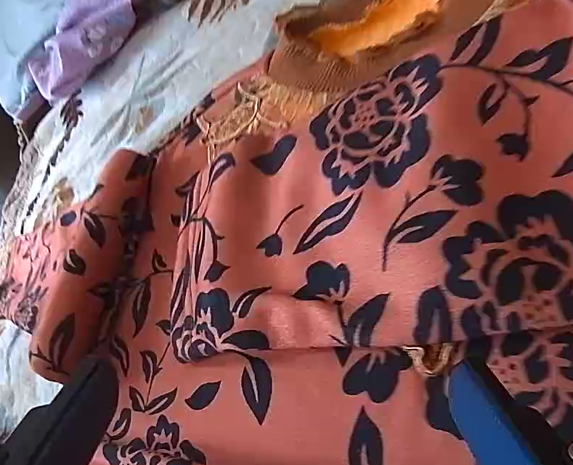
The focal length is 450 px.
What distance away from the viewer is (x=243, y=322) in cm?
18.9

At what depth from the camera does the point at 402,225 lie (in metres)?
0.158

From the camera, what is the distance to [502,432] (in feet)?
0.246

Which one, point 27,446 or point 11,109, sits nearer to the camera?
point 27,446

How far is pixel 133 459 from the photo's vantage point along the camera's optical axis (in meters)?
0.196

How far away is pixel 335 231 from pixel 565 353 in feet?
0.328

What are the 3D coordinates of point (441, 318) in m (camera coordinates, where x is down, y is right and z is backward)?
(0.027, 0.050, -0.135)

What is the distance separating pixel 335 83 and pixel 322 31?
0.050 metres

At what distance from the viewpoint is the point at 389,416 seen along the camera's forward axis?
13.8cm

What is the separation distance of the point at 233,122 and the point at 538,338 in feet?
0.741

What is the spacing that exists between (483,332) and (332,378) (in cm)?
6.0

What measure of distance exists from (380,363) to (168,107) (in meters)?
0.325

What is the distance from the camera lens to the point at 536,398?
110 millimetres

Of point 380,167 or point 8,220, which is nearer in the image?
point 380,167

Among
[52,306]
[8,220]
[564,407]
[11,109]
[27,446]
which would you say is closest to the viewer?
[27,446]

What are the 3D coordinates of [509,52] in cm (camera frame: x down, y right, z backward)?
(-7.4, 9.2, -15.6)

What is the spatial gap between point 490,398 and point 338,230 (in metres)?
0.104

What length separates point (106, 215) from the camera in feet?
0.972

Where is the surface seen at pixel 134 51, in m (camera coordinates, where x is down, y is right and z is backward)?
(-0.229, -0.191, -0.506)

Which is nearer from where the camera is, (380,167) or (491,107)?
(491,107)

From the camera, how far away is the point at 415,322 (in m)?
0.141

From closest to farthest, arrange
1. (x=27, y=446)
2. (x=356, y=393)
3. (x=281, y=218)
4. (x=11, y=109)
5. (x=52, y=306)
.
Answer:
(x=27, y=446) < (x=356, y=393) < (x=281, y=218) < (x=52, y=306) < (x=11, y=109)

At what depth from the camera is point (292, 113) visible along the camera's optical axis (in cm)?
24.9
